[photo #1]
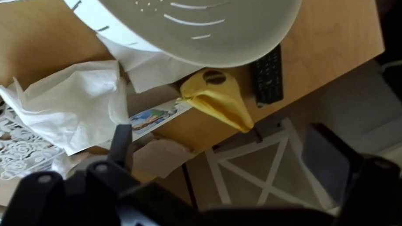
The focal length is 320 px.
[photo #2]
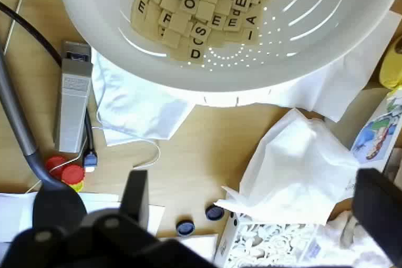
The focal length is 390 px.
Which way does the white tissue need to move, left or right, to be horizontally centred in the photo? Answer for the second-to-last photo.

right

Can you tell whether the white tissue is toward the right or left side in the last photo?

right

